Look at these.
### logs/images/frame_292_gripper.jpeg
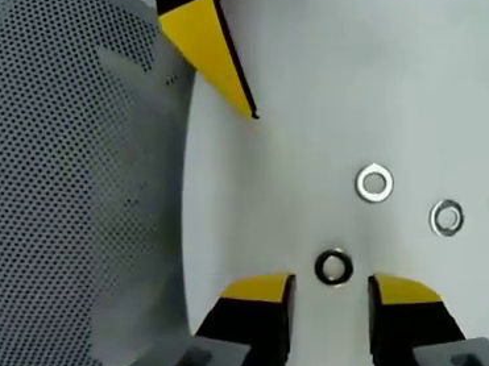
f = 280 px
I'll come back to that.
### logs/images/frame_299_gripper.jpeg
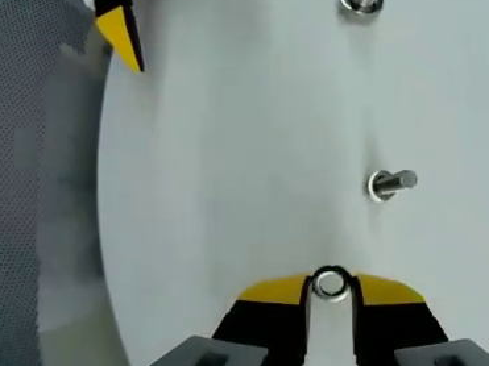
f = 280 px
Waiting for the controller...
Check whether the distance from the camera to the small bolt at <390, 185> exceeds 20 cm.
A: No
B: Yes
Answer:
A: No
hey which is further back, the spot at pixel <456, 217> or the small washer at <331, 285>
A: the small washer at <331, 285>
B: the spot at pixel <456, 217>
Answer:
B: the spot at pixel <456, 217>
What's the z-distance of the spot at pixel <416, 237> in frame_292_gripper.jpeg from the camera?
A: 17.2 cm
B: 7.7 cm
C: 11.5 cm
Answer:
C: 11.5 cm
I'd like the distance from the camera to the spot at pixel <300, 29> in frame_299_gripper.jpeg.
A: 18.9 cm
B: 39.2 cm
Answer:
A: 18.9 cm
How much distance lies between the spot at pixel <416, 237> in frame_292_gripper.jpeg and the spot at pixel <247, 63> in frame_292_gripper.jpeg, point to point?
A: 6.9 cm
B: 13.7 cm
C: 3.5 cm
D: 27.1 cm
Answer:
B: 13.7 cm
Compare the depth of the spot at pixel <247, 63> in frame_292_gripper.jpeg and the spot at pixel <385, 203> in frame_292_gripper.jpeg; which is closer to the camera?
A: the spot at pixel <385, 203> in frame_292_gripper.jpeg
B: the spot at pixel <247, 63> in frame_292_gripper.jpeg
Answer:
A: the spot at pixel <385, 203> in frame_292_gripper.jpeg
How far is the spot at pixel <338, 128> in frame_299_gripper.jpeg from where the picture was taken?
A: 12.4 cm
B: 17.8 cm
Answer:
B: 17.8 cm
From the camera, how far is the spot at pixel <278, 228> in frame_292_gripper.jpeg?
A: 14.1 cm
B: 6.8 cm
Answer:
A: 14.1 cm
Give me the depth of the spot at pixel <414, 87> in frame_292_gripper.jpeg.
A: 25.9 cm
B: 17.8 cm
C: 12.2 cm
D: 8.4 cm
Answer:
C: 12.2 cm
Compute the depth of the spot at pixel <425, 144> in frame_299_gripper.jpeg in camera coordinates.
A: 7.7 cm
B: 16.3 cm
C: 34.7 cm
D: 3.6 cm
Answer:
B: 16.3 cm
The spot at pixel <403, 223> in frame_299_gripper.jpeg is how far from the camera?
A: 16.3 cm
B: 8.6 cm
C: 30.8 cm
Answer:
A: 16.3 cm
